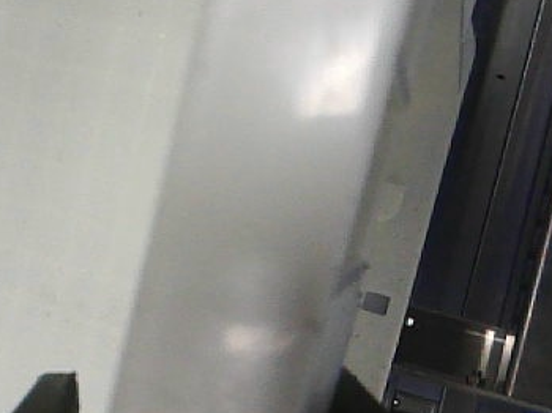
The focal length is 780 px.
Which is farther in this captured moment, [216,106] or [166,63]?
[166,63]

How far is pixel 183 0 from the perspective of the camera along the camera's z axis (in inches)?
12.02

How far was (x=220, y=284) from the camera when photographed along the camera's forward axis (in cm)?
7.6

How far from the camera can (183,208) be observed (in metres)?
0.07

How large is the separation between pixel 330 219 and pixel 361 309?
24.0 cm

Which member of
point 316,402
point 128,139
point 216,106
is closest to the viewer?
point 216,106

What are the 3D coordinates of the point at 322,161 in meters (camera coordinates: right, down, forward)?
(0.004, -0.004, 0.076)

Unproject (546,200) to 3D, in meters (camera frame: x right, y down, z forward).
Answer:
(0.110, -0.002, 0.338)

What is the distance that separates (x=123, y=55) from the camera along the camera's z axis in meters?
0.30

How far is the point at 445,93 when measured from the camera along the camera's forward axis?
0.24m

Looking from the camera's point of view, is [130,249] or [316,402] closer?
[316,402]

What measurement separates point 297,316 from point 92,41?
0.804 feet

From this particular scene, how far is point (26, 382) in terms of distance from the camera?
0.29 m

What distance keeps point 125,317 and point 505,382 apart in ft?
0.53

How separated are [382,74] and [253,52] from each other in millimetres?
12

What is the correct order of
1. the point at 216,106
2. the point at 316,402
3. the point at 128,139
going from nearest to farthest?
1. the point at 216,106
2. the point at 316,402
3. the point at 128,139

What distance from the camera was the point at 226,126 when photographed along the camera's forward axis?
7.3 centimetres

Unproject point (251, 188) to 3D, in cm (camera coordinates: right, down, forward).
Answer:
(-0.2, -0.2, 7.5)

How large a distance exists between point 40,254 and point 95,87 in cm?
6.9

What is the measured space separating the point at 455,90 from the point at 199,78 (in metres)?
0.18

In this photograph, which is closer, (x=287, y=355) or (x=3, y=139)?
(x=287, y=355)

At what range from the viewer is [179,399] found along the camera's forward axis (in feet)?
0.25

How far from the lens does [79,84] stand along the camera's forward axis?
296mm
